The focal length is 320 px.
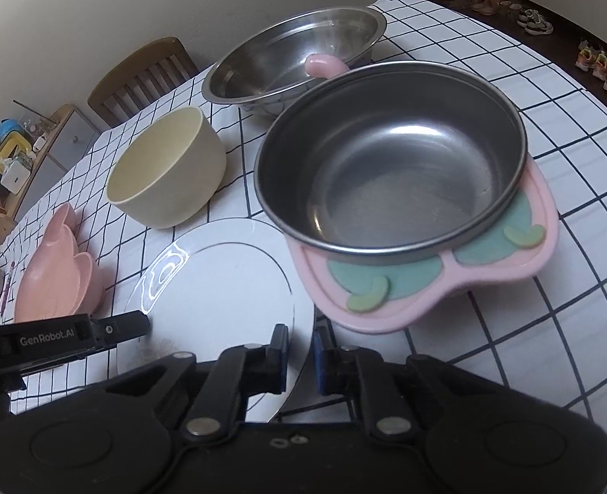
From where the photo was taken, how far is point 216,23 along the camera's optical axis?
2.855ft

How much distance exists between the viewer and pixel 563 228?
144mm

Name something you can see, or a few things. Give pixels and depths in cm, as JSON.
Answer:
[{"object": "pink steel-lined bowl", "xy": [393, 165], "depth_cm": 17.2}]

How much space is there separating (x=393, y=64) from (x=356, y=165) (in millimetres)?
64

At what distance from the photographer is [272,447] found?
0.166ft

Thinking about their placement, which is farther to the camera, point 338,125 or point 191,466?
point 338,125

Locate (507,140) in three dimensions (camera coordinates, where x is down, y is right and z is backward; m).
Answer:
(-0.047, 0.089, -0.115)

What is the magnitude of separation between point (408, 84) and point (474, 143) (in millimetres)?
49

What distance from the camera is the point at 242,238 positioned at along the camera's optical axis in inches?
7.70

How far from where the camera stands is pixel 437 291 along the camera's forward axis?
9.6 cm

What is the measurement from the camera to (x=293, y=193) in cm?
16.0

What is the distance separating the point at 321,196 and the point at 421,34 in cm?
28.3

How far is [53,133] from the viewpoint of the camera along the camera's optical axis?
83.7 centimetres

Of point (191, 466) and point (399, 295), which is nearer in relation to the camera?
point (191, 466)

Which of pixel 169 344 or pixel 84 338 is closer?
pixel 84 338

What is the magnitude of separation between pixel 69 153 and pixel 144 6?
0.554 m

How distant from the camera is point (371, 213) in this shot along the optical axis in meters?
0.162

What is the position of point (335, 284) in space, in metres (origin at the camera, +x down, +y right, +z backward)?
(0.013, 0.011, -0.112)
